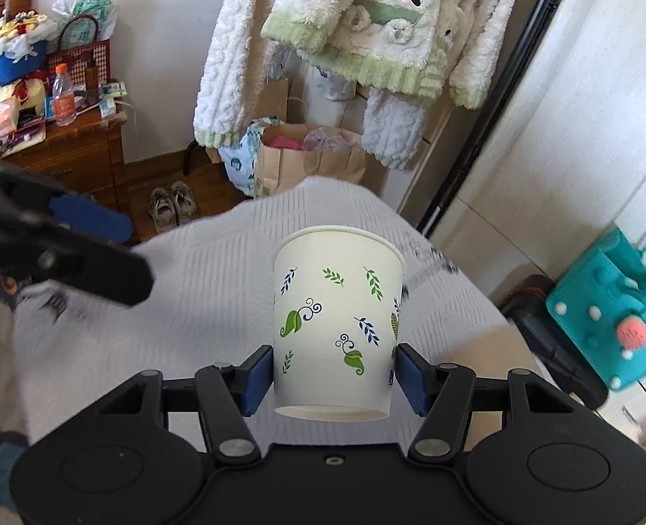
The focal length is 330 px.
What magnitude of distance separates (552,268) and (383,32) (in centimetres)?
66.1

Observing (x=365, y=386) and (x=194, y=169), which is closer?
(x=365, y=386)

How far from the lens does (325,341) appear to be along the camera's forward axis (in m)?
0.12

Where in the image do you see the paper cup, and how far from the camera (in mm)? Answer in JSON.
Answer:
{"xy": [336, 322], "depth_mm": 122}

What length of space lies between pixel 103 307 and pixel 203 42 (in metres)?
1.22

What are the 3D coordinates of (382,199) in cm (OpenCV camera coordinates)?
(21.2, -22.6, 115.3)

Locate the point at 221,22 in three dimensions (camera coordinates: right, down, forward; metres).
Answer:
(-0.225, -0.528, 0.563)

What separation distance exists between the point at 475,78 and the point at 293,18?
42.3 centimetres

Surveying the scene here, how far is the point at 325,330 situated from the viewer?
121 mm

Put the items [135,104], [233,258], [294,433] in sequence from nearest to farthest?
[294,433], [233,258], [135,104]

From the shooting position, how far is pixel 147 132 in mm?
1156

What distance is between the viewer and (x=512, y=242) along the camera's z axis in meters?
0.74

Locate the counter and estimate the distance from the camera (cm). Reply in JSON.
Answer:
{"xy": [204, 286], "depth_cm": 24.6}

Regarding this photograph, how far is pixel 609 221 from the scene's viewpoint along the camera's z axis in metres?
0.53

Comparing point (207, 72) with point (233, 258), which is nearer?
point (233, 258)

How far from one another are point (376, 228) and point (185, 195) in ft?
3.48

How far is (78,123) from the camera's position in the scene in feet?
2.12

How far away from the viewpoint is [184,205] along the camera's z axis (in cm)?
115.4

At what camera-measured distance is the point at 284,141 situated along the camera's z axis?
955 millimetres
